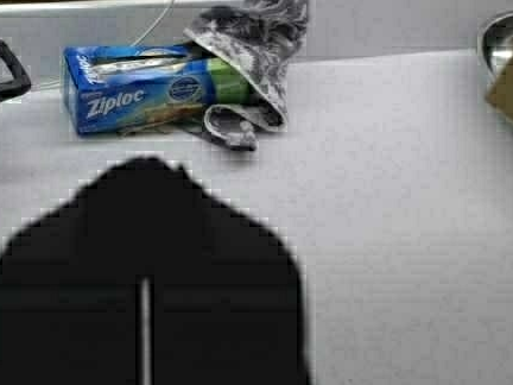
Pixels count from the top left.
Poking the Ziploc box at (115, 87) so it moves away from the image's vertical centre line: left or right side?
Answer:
right
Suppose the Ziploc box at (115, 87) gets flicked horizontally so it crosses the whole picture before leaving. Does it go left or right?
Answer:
right
